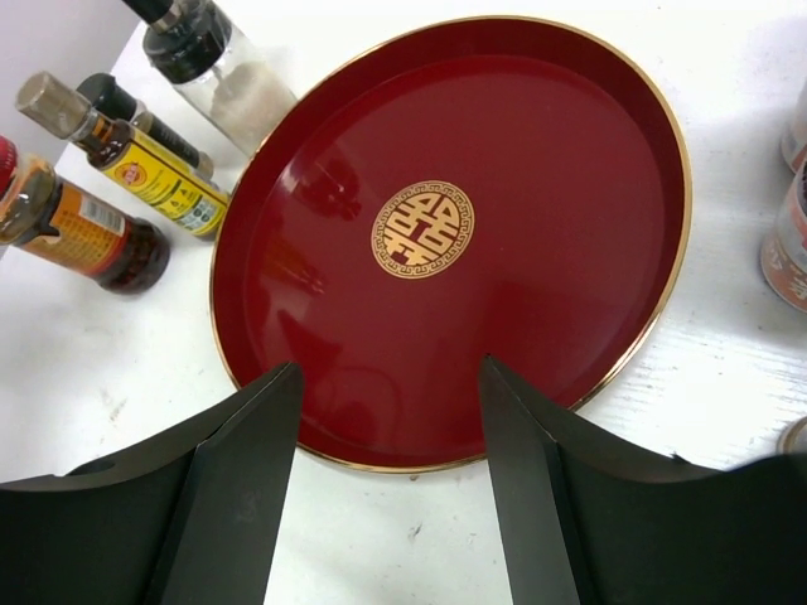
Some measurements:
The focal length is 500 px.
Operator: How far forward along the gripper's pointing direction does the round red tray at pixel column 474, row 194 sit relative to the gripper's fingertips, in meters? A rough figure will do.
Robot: 0.17 meters.
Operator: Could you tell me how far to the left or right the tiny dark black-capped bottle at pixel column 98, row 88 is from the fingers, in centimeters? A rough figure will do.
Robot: Close to 21 centimeters left.
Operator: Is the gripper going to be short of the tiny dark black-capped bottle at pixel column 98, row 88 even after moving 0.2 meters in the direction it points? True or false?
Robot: true
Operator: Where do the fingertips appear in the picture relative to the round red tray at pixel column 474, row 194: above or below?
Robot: In the picture, the fingertips are below the round red tray at pixel column 474, row 194.
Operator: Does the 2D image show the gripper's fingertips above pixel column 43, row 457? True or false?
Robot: True.
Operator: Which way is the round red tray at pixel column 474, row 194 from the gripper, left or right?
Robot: Pretty sure it's right.
